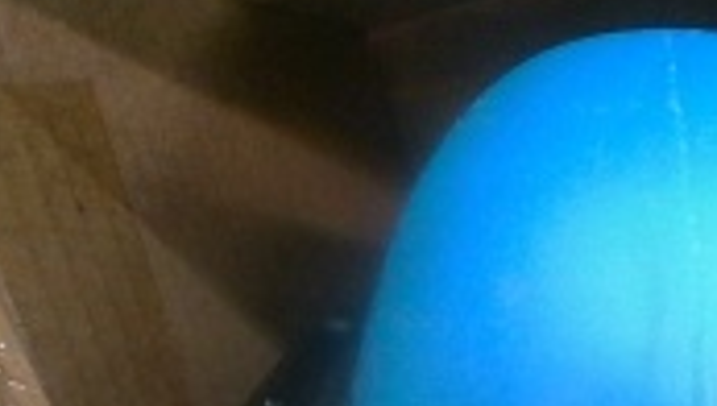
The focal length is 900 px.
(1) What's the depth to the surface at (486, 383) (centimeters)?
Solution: 6.9 cm
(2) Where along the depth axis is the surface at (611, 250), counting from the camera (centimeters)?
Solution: 6.8 cm
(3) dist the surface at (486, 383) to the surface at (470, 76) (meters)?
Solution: 0.168 m
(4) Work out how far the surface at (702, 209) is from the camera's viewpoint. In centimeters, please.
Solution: 6.8 cm
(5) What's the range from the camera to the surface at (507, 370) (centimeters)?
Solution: 6.8 cm
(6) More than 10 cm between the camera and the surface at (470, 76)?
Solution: Yes
